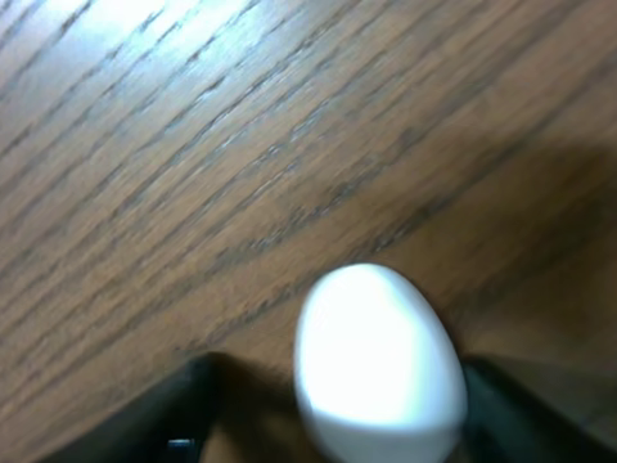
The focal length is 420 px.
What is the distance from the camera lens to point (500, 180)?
3.23 inches

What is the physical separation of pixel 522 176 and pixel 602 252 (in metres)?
0.025

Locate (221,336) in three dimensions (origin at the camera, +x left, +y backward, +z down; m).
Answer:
(0.020, -0.096, 0.024)

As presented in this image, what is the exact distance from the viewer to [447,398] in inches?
3.19

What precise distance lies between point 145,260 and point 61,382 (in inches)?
1.56

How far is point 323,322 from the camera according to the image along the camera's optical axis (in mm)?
85

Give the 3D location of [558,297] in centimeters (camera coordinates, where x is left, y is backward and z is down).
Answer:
(-5.5, -8.8, 1.4)

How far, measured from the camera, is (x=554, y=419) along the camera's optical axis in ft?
0.200

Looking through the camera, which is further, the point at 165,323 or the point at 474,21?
the point at 165,323

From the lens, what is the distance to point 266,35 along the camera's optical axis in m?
0.078

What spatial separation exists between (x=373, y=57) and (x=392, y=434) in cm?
7.3

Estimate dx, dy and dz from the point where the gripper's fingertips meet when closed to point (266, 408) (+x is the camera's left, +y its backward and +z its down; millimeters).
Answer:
(14, -5, 8)

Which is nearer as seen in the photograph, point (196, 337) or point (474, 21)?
point (474, 21)

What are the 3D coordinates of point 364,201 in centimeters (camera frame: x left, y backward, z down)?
(-1.1, -8.5, -0.6)

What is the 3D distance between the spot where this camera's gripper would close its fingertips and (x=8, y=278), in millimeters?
75

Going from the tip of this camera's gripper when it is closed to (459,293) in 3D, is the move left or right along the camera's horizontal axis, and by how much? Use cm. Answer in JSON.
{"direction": "right", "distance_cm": 2.8}

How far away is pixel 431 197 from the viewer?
0.084 meters

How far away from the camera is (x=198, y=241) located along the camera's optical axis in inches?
3.53

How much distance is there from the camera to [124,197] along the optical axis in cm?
8.8

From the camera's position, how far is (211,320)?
95mm

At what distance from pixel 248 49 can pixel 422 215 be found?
1.84 inches

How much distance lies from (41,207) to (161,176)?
0.027 metres
